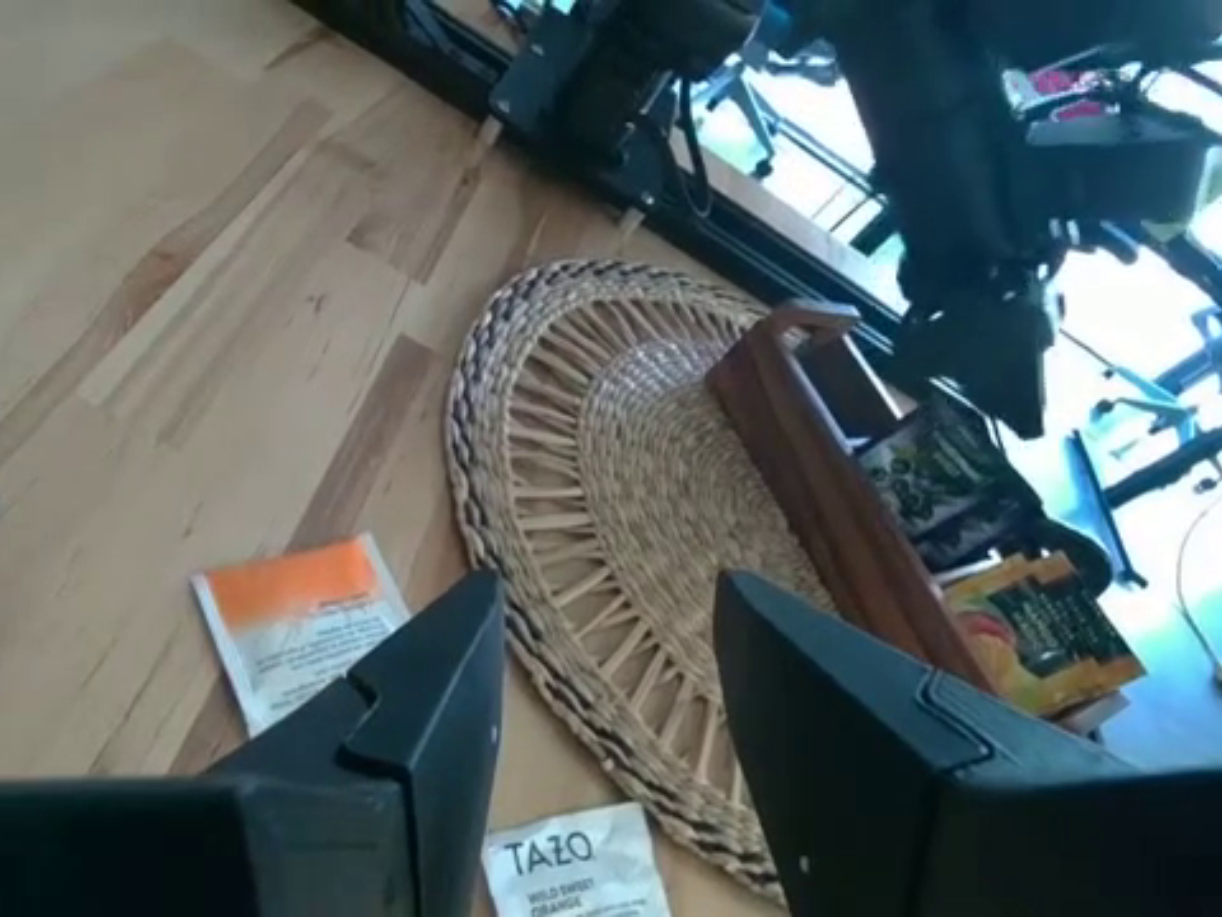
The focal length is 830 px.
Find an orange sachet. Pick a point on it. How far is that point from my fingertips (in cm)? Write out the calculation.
Where the fingertips would meet: pixel (623, 603), depth ≈ 10.9 cm
Orange sachet: pixel (306, 620), depth ≈ 27.0 cm
Forward = object depth − fingertip depth = 27.0 − 10.9 = 16.1 cm
Right of the fingertips ≈ -8.8 cm
Down from the fingertips ≈ 3.3 cm
Distance = √(forward² + right² + down²) = √(16.1² + (-8.8)² + 3.3²) = 18.6 cm
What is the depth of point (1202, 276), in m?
2.10
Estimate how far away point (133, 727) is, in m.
0.23
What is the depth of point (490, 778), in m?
0.09
